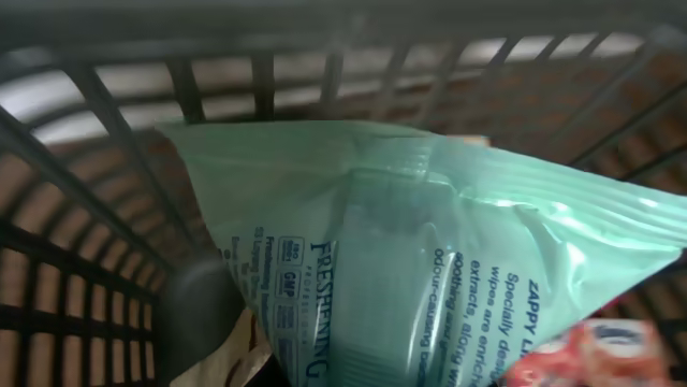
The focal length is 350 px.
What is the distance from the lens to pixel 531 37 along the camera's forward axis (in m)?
0.204

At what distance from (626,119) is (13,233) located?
37.4 cm

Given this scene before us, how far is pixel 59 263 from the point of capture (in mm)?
172

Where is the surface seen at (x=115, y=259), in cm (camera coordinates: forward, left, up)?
(21.7, 14.5, -4.1)

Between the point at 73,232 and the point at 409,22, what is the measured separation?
203 mm

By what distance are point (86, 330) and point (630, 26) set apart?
1.187 ft

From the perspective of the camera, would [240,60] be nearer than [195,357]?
Yes

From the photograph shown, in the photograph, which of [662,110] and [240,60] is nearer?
[240,60]

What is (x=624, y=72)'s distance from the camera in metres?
0.245

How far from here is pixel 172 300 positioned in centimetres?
29.1

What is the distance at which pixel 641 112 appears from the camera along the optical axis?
24.8cm

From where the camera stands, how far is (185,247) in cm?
28.5

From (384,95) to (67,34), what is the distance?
5.93 inches

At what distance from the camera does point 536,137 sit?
308 millimetres

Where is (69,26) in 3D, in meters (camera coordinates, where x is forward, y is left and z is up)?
(0.123, 0.099, 0.060)

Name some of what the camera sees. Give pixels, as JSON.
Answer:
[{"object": "green wipes pack", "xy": [429, 258]}]

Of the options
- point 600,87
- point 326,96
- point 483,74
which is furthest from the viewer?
point 600,87

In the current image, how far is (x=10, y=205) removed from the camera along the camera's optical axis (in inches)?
5.70
